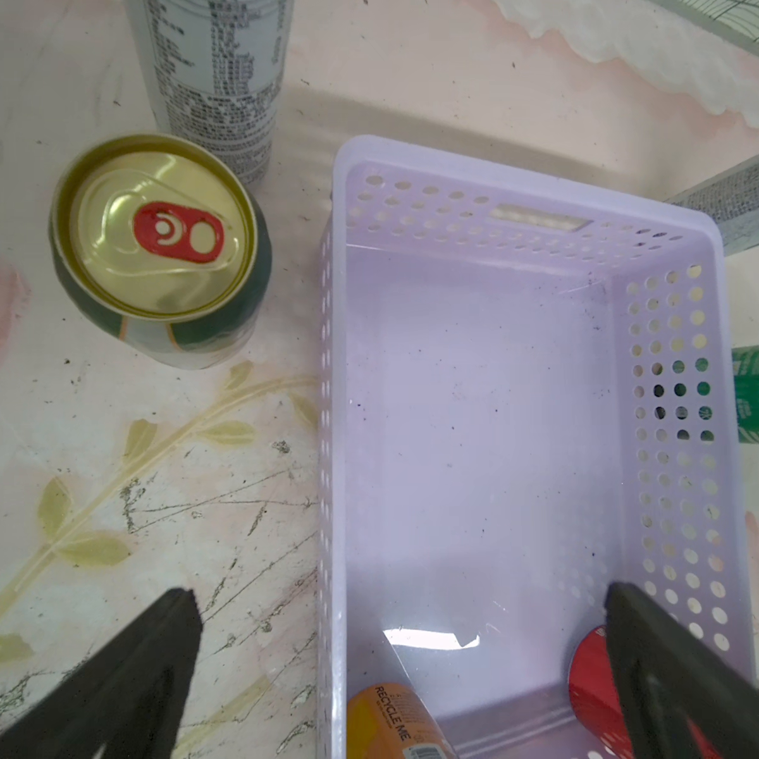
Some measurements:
By how much should the gripper move forward to bring its tips level with the basket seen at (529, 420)? I need it in centimetres. About 19.6 centimeters.
does the orange can seen at (389, 723) fall within 30 centimeters of gripper tips Yep.
